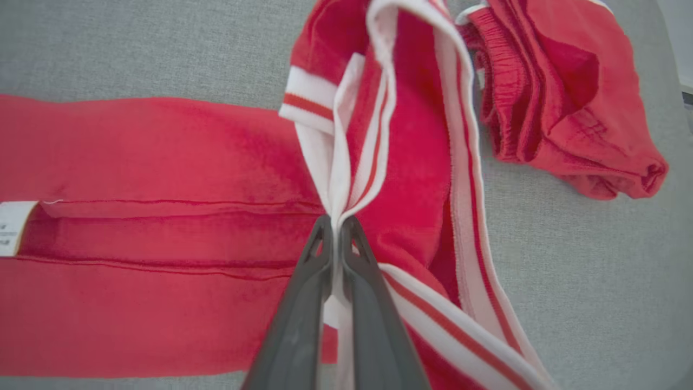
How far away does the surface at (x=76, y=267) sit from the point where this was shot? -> The camera is 14.8cm from the surface at (x=76, y=267).
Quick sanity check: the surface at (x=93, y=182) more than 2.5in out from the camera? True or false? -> true
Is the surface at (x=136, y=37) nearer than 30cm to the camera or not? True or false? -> true
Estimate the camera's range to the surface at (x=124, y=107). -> Maybe 15.5cm.
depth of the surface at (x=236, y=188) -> Close to 16.5cm.
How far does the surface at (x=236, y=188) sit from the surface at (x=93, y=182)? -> Approximately 8.1cm.
